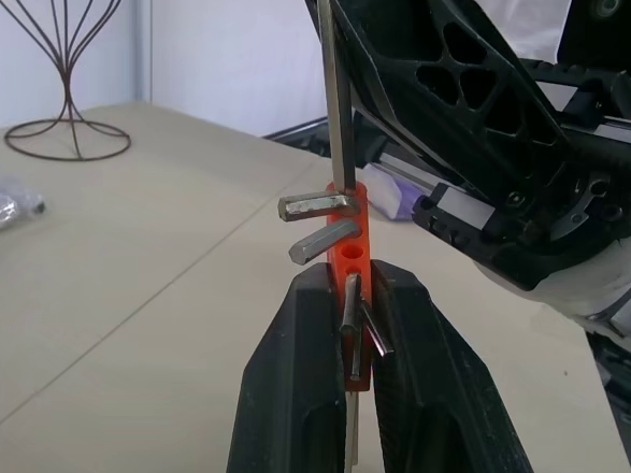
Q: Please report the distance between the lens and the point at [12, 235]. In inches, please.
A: 15.8
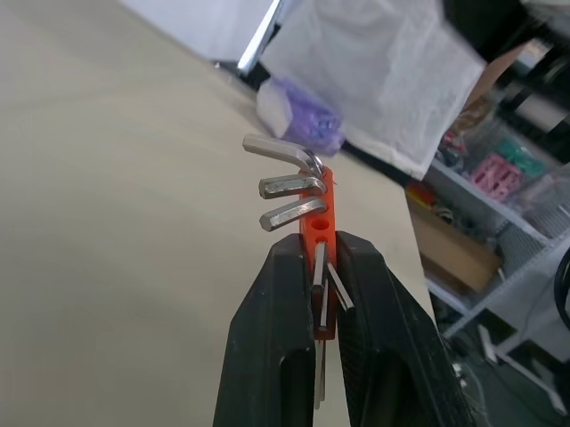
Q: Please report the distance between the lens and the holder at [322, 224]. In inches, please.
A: 3.6
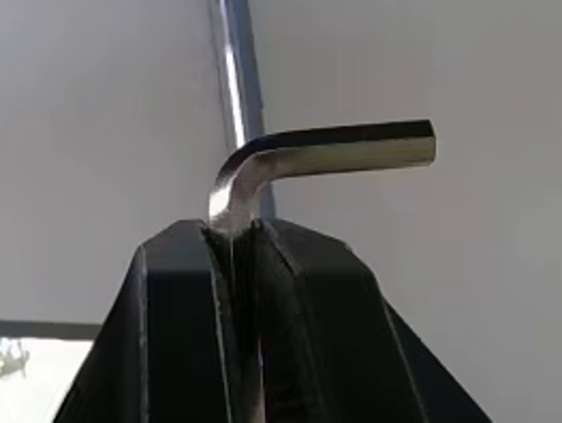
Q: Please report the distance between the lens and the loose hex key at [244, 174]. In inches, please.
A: 3.9
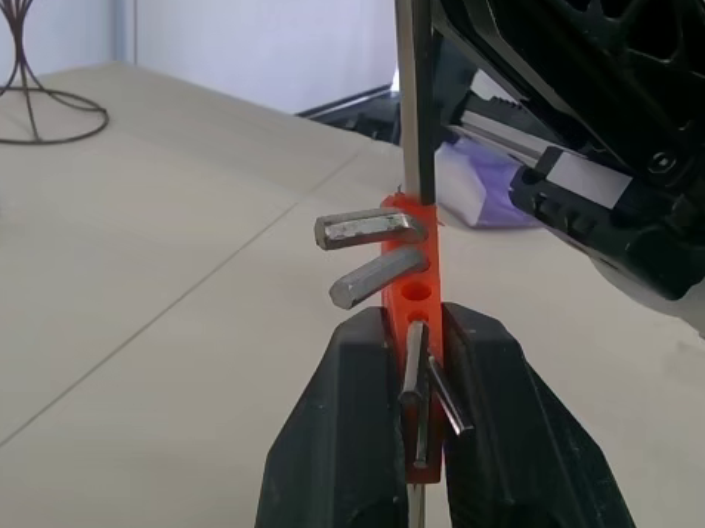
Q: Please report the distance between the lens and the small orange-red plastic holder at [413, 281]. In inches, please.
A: 3.6
